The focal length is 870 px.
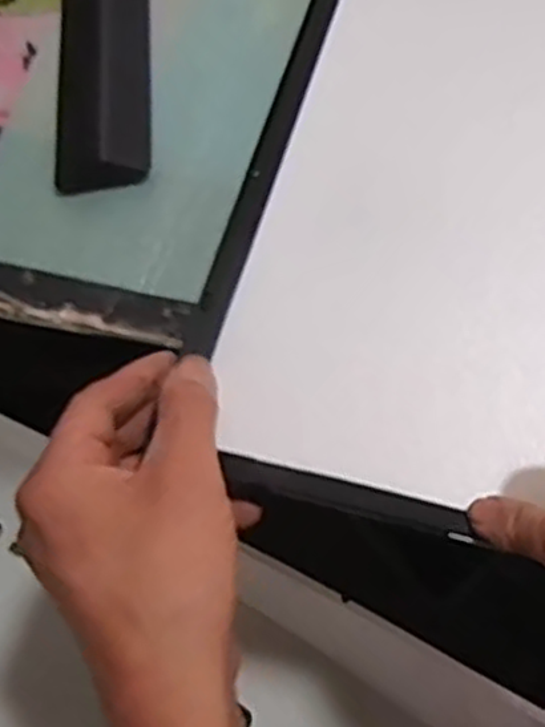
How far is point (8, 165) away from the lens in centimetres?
45.9

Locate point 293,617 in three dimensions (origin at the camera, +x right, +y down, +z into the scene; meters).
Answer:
(0.015, 0.166, 0.584)

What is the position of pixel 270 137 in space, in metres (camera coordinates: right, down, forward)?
(0.000, -0.108, 0.409)

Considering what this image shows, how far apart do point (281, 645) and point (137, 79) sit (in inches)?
14.73

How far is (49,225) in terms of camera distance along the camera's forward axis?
44.3cm

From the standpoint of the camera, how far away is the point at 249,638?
0.598 meters

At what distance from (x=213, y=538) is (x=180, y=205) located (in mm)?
185

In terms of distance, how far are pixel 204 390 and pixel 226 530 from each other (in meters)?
0.059

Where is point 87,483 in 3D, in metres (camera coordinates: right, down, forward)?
(-0.064, 0.041, 0.315)

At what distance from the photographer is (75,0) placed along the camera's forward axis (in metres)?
0.480

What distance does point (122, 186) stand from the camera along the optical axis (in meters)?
0.441

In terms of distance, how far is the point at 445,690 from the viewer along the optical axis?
0.543 metres

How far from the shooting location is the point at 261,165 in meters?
0.404

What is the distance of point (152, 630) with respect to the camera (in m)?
0.290

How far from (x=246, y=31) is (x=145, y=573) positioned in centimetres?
28.6

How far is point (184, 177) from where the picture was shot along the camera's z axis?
1.433 feet

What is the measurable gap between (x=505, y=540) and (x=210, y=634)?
0.353 ft

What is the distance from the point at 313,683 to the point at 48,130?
388 millimetres
